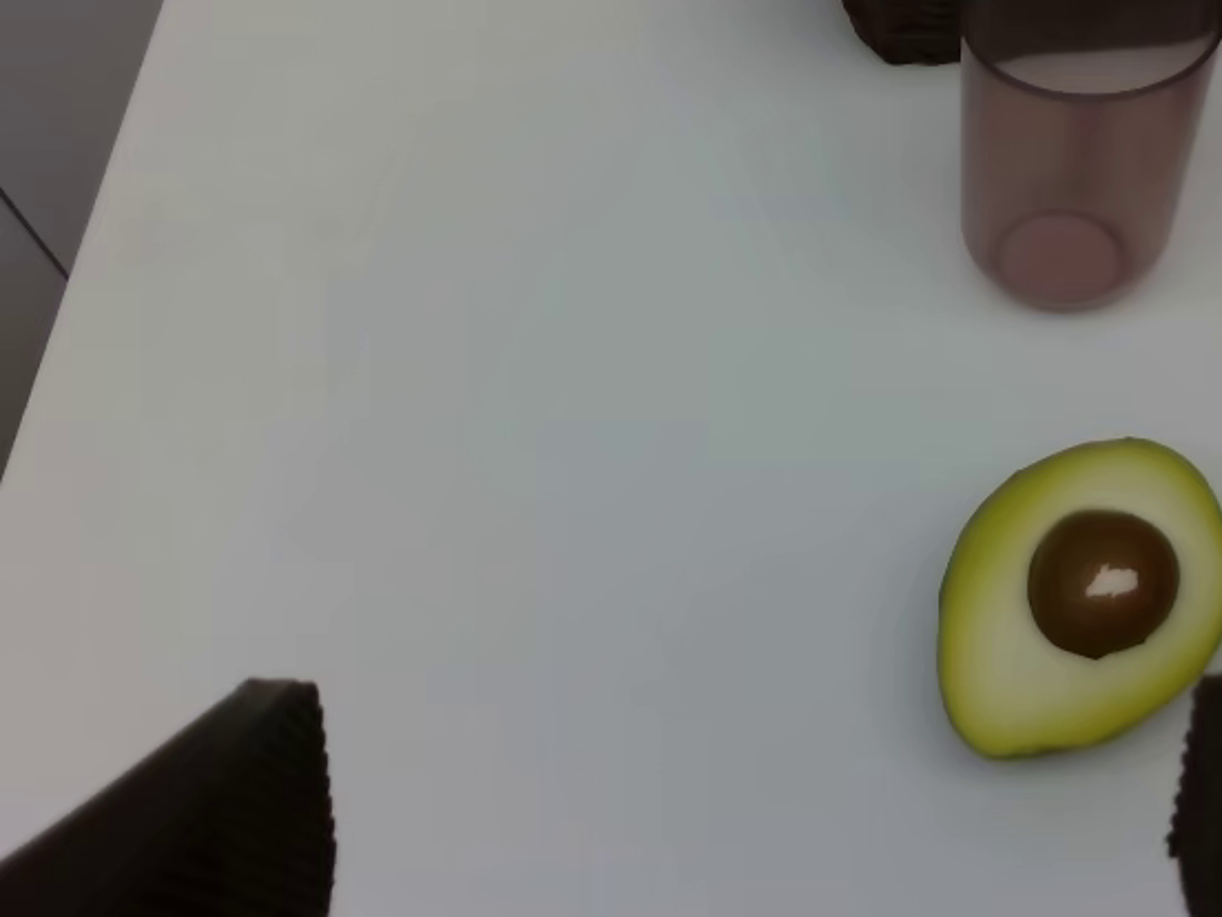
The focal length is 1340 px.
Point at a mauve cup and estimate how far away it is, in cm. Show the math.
Position in the image: (1085, 120)
Edges: (961, 122), (1198, 122)
Span in pixels = 1198 - 961 = 237 px
Actual span ≈ 5.7 cm
Depth = focal length × actual span / span in pixels = 1340 × 5.7 / 237 = 32.2 cm
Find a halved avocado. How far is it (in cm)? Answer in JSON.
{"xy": [1085, 596], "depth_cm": 29.0}
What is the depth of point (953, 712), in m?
0.296
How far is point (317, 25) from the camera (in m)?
0.492
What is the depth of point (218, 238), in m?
0.438
